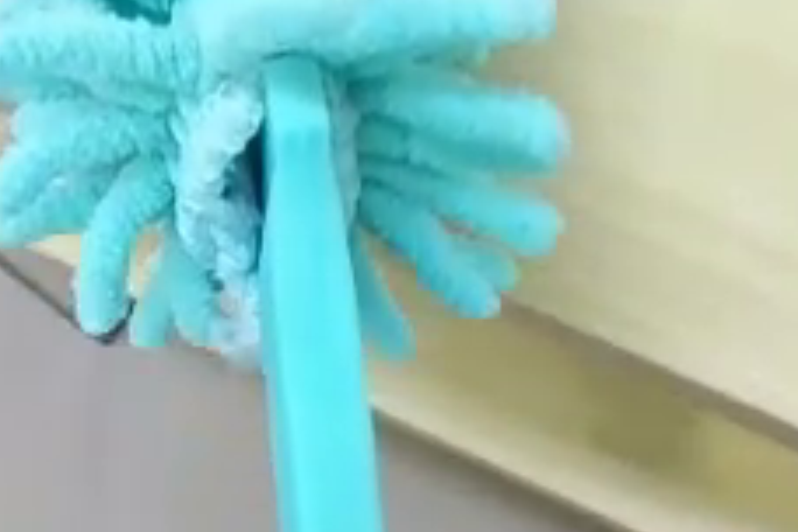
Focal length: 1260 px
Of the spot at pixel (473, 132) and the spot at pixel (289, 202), the spot at pixel (473, 132) is lower.
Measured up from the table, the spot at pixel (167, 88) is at 7 centimetres.
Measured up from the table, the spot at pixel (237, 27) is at 8 centimetres.
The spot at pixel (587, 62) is 0 centimetres above the table.
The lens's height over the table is 20 centimetres.
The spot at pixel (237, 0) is 8 centimetres above the table.
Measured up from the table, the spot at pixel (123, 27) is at 7 centimetres.
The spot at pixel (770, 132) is 0 centimetres above the table.
